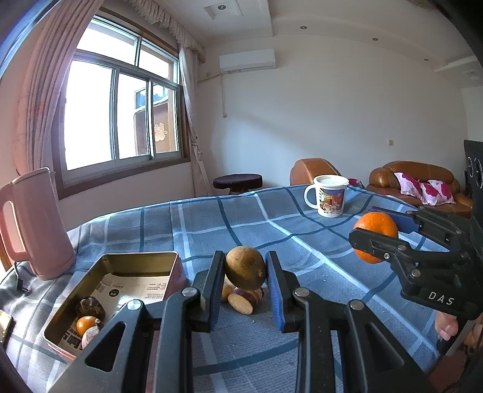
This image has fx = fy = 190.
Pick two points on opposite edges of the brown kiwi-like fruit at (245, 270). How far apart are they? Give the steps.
Actual span ≈ 2.7 cm
Edges: (245, 246), (245, 290)
Apparent span = 290 - 246 = 44 px
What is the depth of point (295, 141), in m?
2.35
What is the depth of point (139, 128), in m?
1.52
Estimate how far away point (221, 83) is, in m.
2.26
